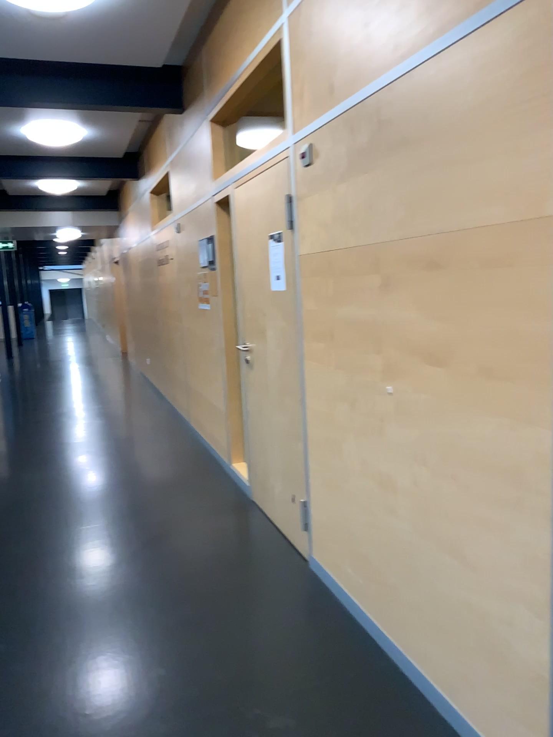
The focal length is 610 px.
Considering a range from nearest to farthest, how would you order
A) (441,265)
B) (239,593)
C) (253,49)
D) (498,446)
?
(498,446) → (441,265) → (239,593) → (253,49)

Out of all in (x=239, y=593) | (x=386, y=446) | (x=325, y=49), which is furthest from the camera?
(x=239, y=593)

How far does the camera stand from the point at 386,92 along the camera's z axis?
199cm

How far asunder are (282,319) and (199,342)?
1.97 metres

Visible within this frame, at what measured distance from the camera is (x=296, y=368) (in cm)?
300

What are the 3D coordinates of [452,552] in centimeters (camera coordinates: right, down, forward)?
(54, 59, 186)

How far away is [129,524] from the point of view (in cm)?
371

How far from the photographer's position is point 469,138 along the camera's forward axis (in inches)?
63.5

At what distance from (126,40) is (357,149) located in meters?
2.51

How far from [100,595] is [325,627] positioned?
1.08 metres

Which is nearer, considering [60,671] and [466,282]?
[466,282]

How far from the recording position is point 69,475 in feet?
15.2

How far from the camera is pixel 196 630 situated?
256cm

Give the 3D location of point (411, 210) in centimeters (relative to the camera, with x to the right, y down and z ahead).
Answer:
(43, -47, 191)

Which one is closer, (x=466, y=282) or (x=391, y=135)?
(x=466, y=282)

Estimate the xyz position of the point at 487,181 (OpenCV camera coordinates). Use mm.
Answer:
(540, -457, 1562)

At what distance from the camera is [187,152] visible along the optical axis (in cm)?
473

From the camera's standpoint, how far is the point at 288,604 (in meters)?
2.72

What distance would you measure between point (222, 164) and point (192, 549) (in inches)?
103

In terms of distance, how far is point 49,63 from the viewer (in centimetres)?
430

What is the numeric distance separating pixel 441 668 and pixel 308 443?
46.8 inches

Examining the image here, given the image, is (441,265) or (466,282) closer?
(466,282)

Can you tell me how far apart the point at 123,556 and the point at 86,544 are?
30cm
